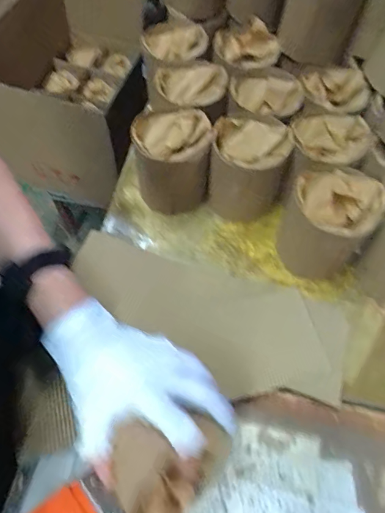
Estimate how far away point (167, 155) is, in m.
0.491
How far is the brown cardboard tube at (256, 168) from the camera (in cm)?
53.7
